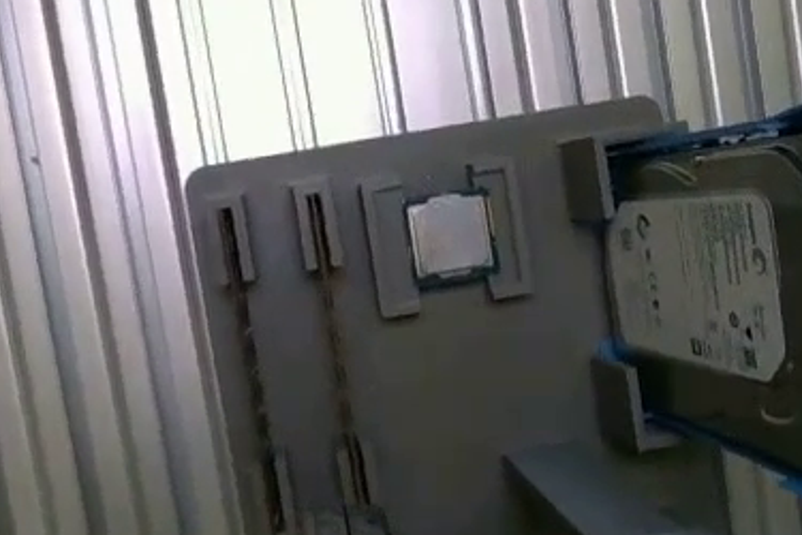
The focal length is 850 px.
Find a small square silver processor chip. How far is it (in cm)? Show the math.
Position in the image: (450, 225)
Opposite edges: (410, 242), (491, 229)
Size in pixels = √((491 - 410)² + (242 - 229)²) = 82 px
Actual size ≈ 3.4 cm
Depth = focal length × actual size / size in pixels = 850 × 3.4 / 82 = 35.2 cm
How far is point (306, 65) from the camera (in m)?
0.362
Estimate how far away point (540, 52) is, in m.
0.363
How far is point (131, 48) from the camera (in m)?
0.361
